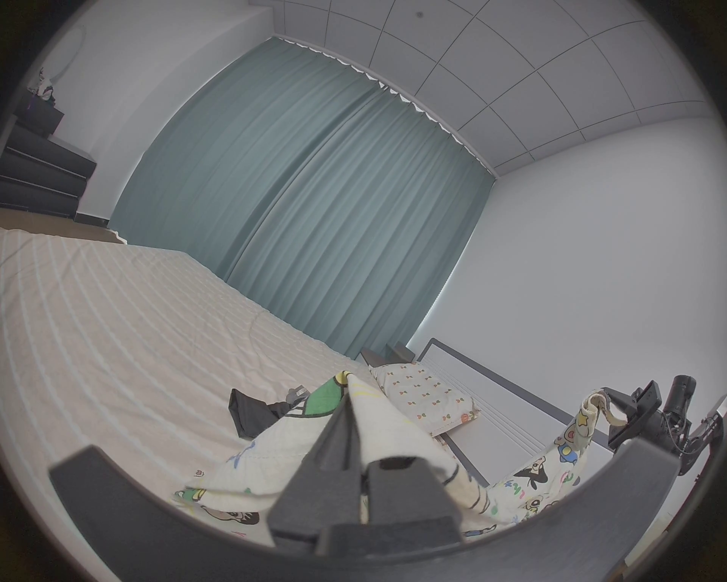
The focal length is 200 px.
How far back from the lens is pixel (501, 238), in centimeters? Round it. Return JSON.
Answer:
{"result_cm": 142}
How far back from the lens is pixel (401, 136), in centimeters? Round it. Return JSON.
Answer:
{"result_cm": 161}
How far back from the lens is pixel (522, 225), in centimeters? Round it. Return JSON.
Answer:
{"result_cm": 126}
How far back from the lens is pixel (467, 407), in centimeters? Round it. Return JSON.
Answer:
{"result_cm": 83}
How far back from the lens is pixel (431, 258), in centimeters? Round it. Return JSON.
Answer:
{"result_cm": 179}
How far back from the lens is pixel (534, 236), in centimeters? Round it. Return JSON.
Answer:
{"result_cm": 110}
